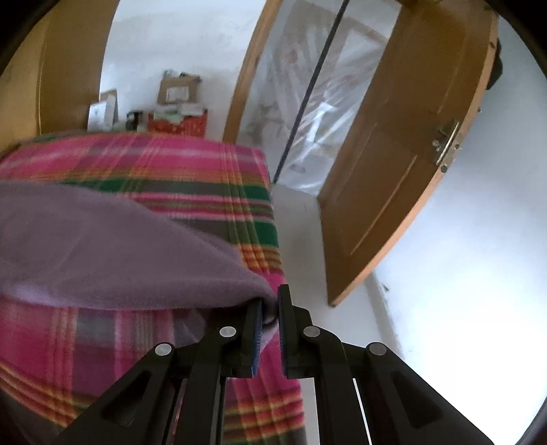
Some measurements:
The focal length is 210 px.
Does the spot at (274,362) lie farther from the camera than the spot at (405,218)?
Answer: No.
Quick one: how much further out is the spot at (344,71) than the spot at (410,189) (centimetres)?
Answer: 45.9
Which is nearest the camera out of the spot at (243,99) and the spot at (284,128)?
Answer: spot at (243,99)
